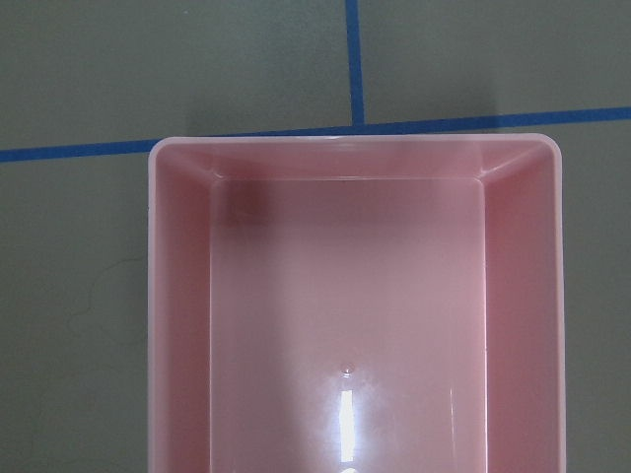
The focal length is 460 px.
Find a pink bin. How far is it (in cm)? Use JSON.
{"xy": [351, 325], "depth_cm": 37.2}
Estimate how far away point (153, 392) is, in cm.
27.6
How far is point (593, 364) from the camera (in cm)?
36.8
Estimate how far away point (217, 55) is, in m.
0.382
